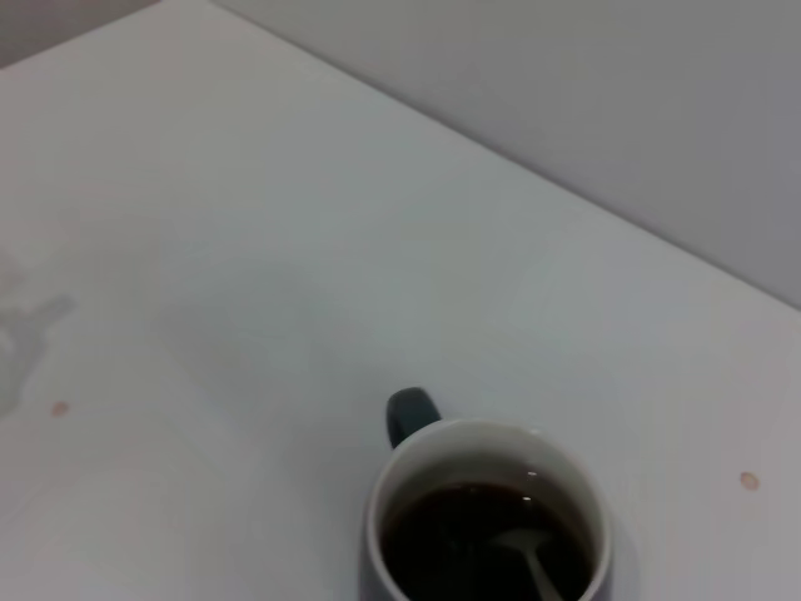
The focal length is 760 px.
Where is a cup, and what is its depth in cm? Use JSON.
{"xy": [482, 435], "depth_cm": 29.2}
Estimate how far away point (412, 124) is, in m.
0.539
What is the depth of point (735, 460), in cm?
35.7
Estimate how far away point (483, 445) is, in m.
0.295
